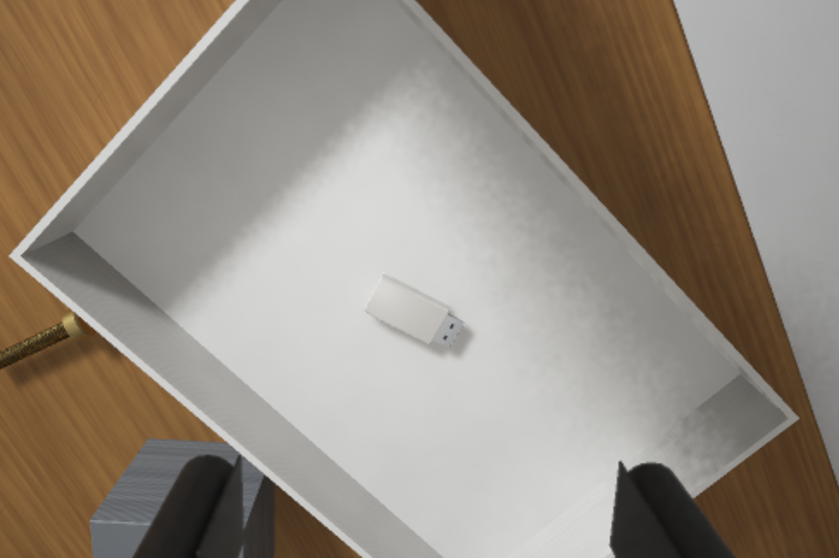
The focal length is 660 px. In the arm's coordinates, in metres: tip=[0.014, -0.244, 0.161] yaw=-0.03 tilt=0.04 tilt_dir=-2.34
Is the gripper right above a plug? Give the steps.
Plug: pixel (412, 312)
Spot straight below the gripper: (420, 283)
Offset right in the picture ≈ -0.003 m
Offset up in the picture ≈ -0.012 m
Picture right, in the arm's axes = (cos(yaw), sin(yaw)) = (cos(-0.03), sin(-0.03)) = (1.000, -0.030)
Picture up, in the arm's axes = (-sin(yaw), cos(yaw)) = (0.030, 1.000)
Move = offset right × picture right + offset up × picture up = -0.003 × (1.000, -0.030) + (-0.012) × (0.030, 1.000) = (-0.003, -0.012) m
Target = tip + move = (0.014, -0.244) + (-0.003, -0.012) = (0.011, -0.256) m
Length of the move = √((-0.003)² + (-0.012)²) = 0.012 m
Lined up (within 0.02 m)? 0.012 < 0.02, so yes
